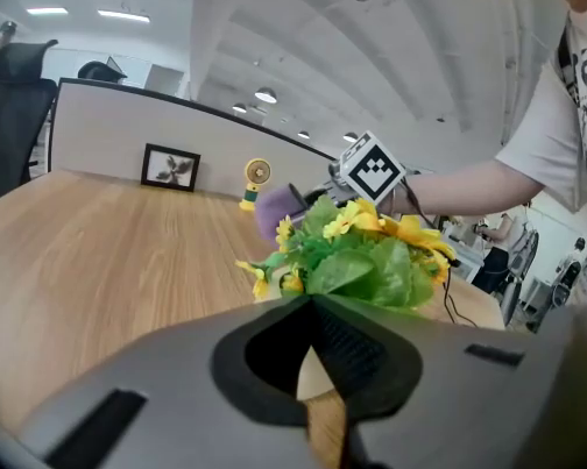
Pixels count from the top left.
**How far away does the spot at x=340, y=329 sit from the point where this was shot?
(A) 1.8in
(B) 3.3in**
(B)

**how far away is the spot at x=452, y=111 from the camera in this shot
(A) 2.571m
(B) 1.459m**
(A)

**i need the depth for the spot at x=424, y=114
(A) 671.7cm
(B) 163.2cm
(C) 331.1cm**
(C)

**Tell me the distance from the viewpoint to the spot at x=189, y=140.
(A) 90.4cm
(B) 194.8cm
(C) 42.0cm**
(C)

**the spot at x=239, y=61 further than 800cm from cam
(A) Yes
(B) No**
(B)

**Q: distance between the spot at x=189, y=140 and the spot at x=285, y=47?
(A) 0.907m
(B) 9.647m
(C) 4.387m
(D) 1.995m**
(C)

